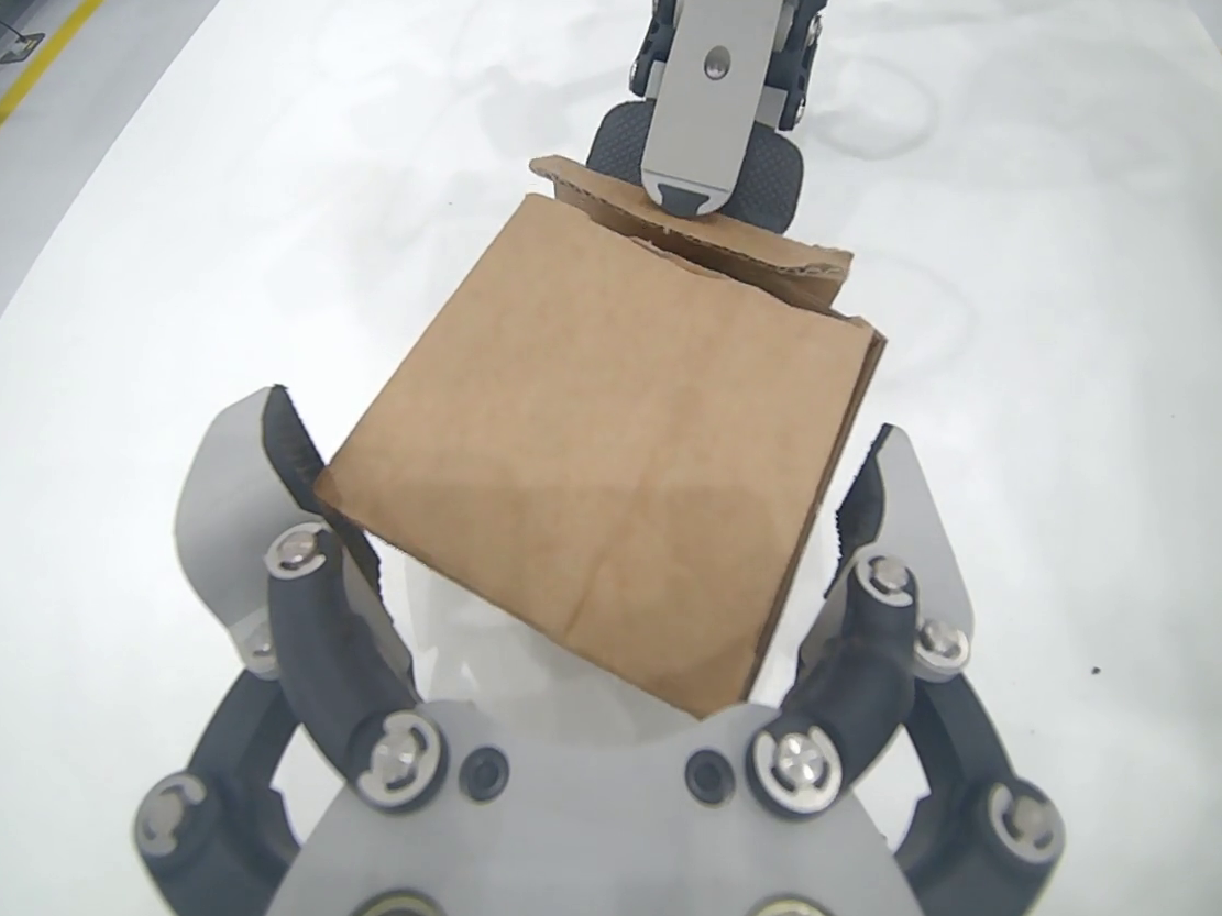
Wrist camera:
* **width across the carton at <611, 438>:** 8 centimetres.
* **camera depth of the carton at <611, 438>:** 10 centimetres.
